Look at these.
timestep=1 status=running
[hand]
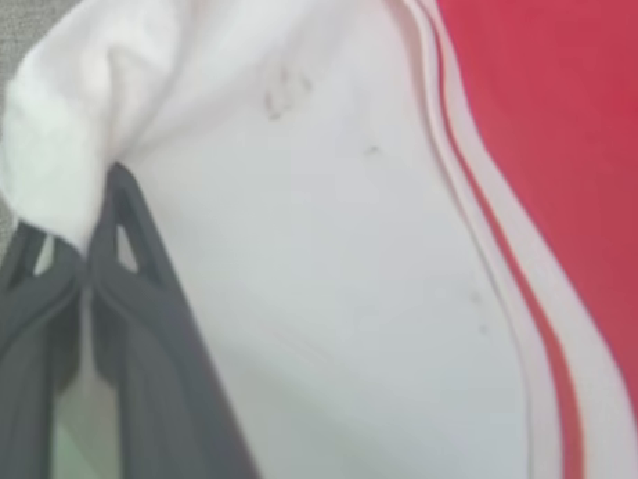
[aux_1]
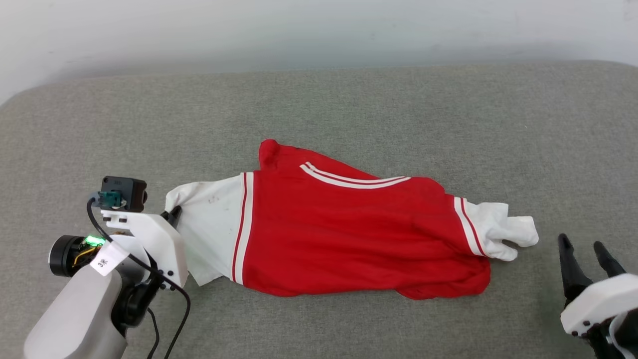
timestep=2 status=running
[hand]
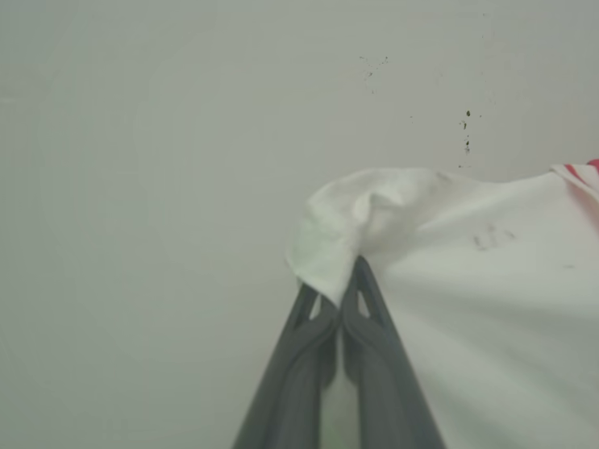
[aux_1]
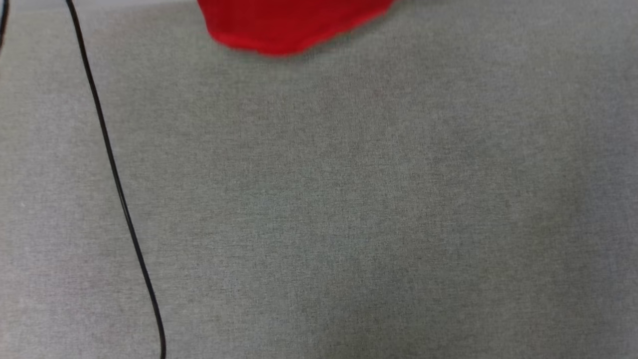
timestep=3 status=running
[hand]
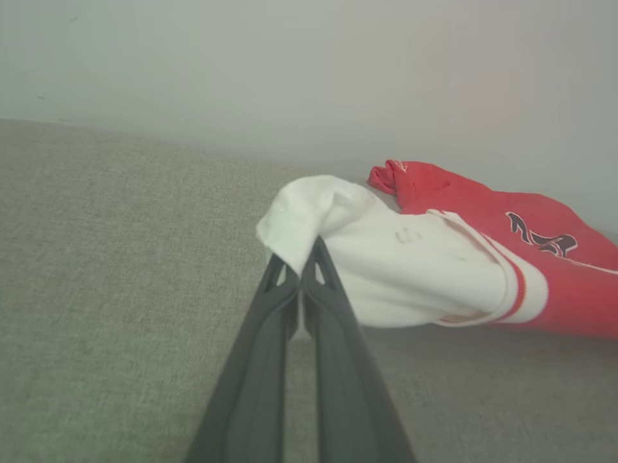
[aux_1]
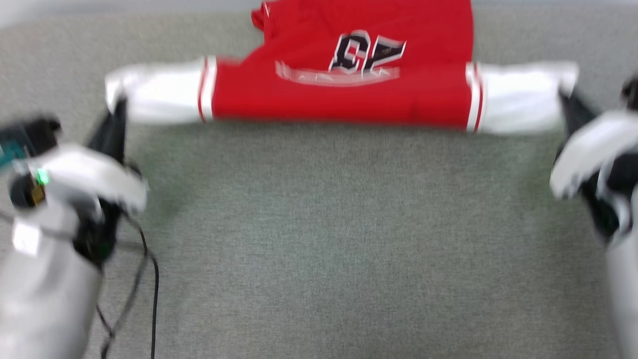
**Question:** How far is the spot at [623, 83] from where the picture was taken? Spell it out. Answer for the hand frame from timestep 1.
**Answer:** twenty centimetres

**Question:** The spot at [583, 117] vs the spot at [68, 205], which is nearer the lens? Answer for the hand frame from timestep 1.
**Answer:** the spot at [68, 205]

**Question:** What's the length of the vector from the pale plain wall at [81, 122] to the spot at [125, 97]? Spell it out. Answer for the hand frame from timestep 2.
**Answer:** four centimetres

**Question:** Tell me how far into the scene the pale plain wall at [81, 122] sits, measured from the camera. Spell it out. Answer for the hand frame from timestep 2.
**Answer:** thirty-five centimetres

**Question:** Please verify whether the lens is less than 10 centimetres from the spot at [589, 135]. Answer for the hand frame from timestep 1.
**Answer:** no

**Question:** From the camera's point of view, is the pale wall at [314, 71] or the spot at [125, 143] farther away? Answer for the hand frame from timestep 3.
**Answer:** the pale wall at [314, 71]

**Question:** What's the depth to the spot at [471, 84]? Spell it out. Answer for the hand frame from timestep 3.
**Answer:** forty-one centimetres

